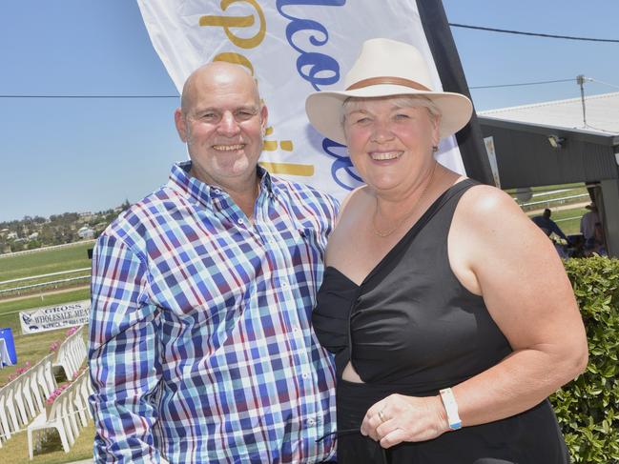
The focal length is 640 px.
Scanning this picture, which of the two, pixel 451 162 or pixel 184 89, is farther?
pixel 451 162

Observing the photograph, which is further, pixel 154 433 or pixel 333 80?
pixel 333 80

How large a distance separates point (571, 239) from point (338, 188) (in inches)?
454

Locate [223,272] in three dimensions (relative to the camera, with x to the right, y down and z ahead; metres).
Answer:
(-0.24, 0.12, 1.80)

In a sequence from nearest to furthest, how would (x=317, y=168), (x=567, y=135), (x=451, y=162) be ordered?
(x=451, y=162) → (x=317, y=168) → (x=567, y=135)

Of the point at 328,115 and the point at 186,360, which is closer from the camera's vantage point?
the point at 186,360

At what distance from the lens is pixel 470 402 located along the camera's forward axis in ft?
4.96

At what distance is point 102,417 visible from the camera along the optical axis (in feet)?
5.62

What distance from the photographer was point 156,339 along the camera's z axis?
1789mm

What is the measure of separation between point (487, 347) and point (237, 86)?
109 centimetres

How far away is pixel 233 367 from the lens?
5.82ft

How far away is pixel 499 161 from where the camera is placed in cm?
1351

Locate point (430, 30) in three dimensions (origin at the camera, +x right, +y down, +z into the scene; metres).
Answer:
(0.54, -0.91, 2.86)

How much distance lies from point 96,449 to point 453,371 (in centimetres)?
100

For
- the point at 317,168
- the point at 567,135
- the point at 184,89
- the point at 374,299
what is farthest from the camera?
the point at 567,135

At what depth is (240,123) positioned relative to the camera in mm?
2018

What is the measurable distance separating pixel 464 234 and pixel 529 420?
1.75 feet

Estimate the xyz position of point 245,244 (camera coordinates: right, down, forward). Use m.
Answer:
(-0.19, 0.04, 1.87)

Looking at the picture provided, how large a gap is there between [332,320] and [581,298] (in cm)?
238

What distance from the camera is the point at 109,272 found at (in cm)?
171

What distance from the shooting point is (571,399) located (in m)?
3.64

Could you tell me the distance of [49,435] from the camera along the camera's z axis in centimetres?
794

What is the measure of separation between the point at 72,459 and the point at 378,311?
6.78m
